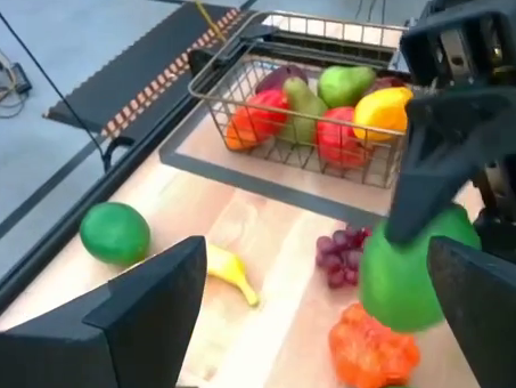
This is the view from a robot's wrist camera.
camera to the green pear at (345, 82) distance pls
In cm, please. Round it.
52 centimeters
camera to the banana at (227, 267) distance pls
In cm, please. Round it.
40 centimeters
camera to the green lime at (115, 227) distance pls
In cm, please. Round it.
40 centimeters
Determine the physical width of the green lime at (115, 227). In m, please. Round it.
0.07 meters
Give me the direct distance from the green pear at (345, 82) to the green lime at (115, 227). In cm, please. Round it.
35 centimeters
